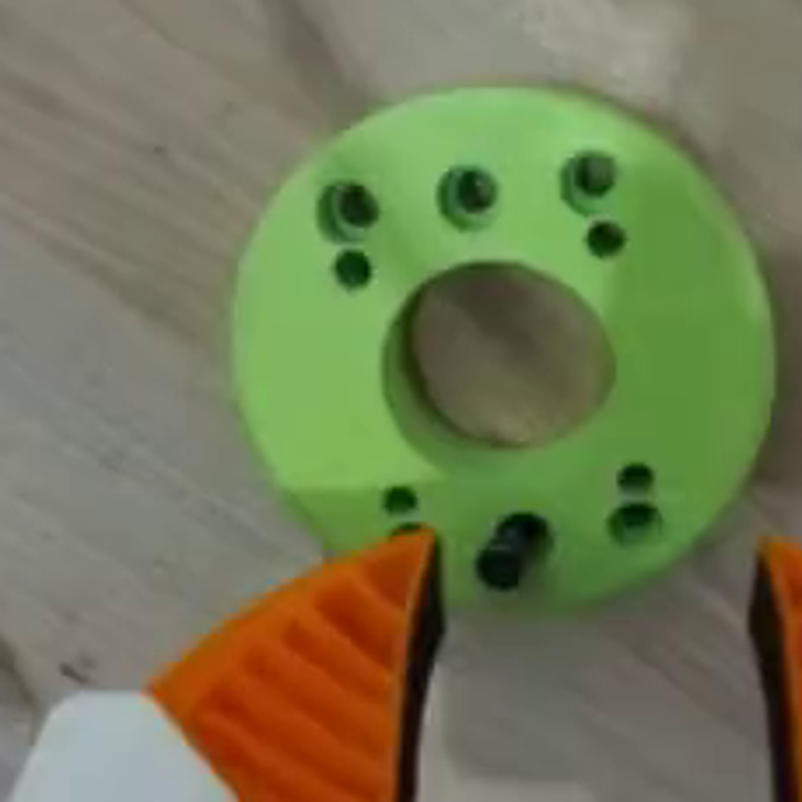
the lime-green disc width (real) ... 0.086 meters
